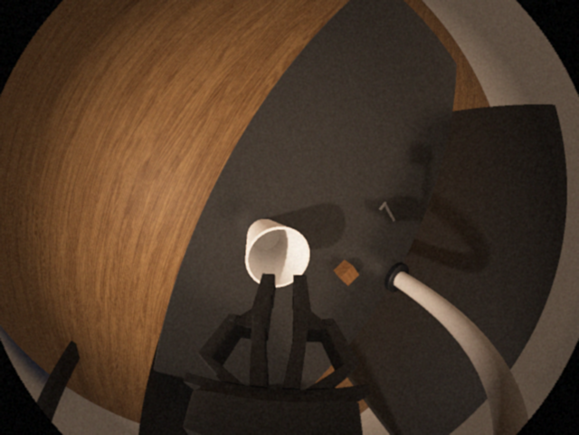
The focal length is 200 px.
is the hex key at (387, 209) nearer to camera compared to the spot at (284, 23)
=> yes
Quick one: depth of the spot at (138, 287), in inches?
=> approx. 42.0 in
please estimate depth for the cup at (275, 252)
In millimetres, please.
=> approx. 343 mm
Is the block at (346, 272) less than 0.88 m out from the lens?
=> yes
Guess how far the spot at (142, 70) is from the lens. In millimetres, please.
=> approx. 778 mm
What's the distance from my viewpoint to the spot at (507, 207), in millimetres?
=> approx. 399 mm
